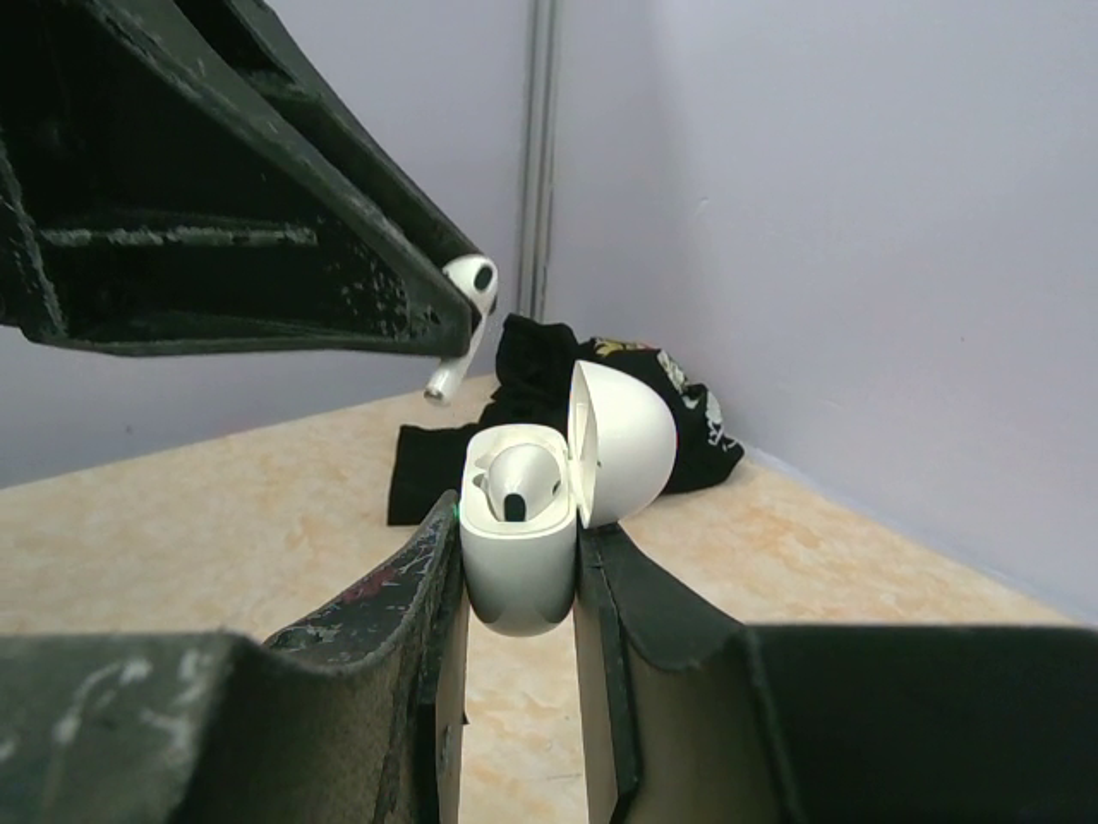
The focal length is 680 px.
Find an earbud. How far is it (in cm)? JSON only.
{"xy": [520, 488], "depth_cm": 11.5}
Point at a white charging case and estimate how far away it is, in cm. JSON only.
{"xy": [615, 459], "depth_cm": 11.1}
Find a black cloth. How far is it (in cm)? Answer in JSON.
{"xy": [536, 356], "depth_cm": 80.7}
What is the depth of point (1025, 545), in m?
0.555
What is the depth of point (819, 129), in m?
0.613
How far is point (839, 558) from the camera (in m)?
0.581
